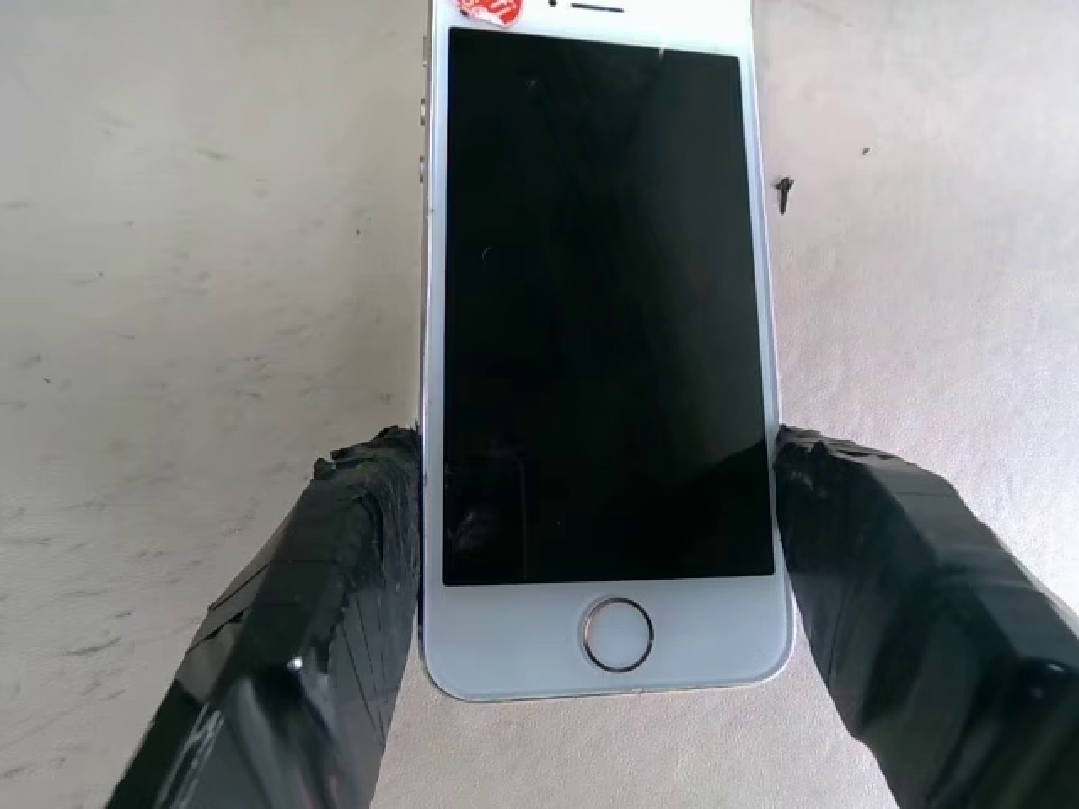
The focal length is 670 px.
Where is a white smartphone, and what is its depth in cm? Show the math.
Position in the image: (599, 337)
Edge pixels: (424, 350), (774, 350)
Size in the image = 774 - 424 = 350 px
Actual size ~ 5.4 cm
Distance from the camera = focal length * actual size / size in the image = 670 * 5.4 / 350 = 10.3 cm
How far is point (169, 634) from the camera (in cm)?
11.0
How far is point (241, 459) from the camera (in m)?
0.115
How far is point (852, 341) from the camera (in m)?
0.134
